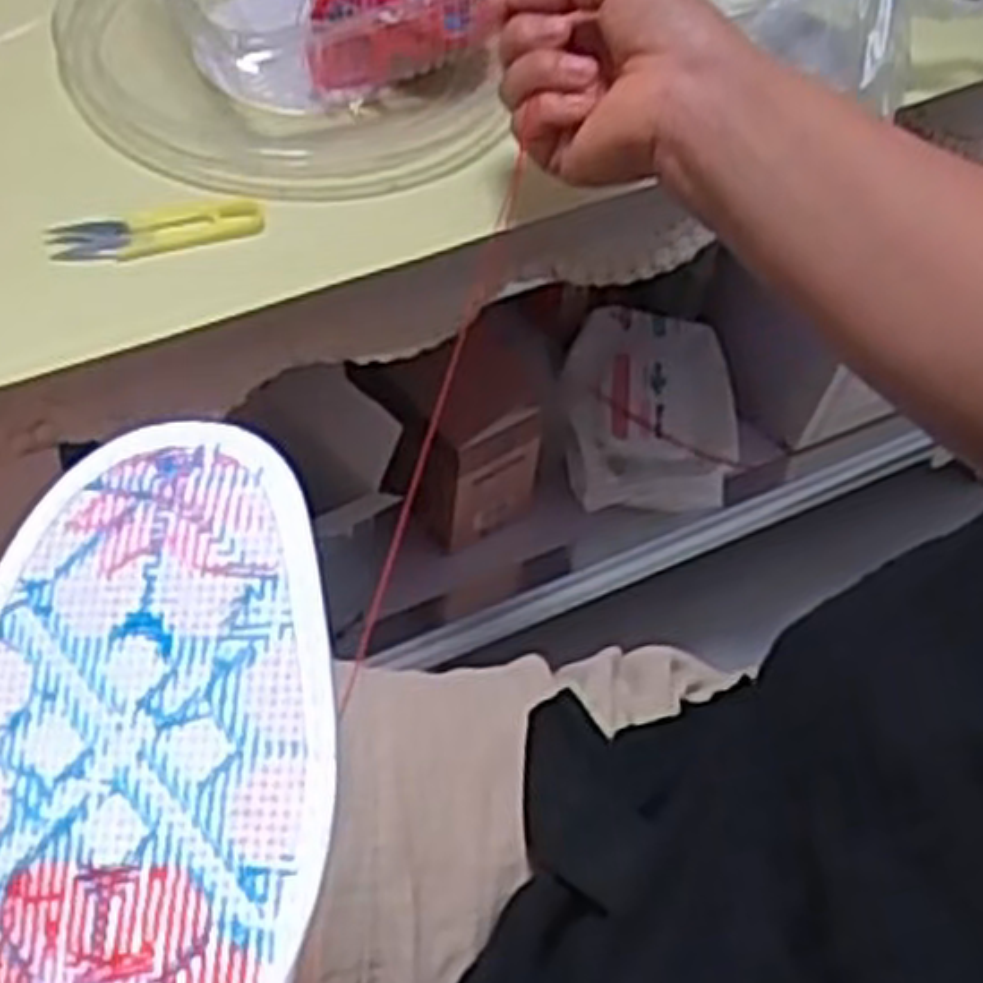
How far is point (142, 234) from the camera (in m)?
0.597
